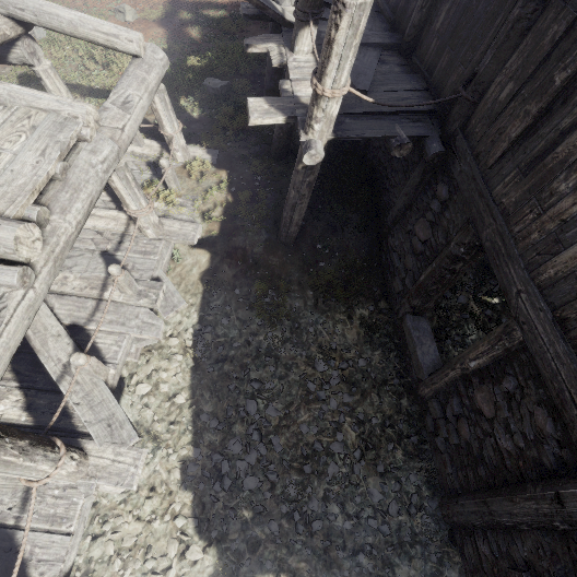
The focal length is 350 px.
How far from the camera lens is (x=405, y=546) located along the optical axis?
6143 millimetres

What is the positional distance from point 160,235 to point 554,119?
6.34 metres

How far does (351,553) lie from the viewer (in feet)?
19.7

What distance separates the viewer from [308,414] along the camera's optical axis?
22.2 ft

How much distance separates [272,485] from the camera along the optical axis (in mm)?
6273

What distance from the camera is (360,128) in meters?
5.35

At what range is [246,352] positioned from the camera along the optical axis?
7.09m

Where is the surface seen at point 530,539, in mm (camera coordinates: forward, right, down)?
(4190, 2712, 2804)

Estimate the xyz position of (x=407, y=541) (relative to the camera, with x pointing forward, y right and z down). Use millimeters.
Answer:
(6176, 1975, 4225)

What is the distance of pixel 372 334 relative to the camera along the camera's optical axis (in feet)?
25.1

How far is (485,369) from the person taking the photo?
4789 mm

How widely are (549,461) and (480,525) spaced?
1.65 meters

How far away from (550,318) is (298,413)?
4388 millimetres

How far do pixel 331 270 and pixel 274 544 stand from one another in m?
5.02

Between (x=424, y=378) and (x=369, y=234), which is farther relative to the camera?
(x=369, y=234)

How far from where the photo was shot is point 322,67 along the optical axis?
429 centimetres

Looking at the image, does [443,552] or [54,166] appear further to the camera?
[443,552]

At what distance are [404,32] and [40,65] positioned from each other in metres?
7.23

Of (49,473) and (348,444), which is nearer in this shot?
(49,473)

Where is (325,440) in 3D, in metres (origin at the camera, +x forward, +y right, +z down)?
(6.64, 0.66, 2.79)

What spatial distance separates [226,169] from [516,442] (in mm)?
7316

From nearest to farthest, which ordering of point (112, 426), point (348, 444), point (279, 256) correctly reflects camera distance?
point (112, 426), point (348, 444), point (279, 256)

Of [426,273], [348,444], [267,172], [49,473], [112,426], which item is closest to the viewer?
[49,473]
